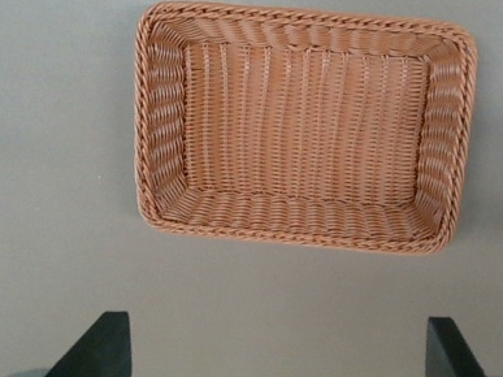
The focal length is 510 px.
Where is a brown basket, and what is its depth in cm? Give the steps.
Location: (294, 125)
Opposite edges: (137, 114), (467, 141)
Size in the image = sqrt((467 - 137)^2 + (141 - 114)^2) = 331 px
Real size ≈ 34.3 cm
Distance from the camera = focal length * real size / size in the image = 510 * 34.3 / 331 = 52.8 cm
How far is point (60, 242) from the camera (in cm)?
62.7
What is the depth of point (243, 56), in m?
0.567
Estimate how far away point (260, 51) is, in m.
0.565
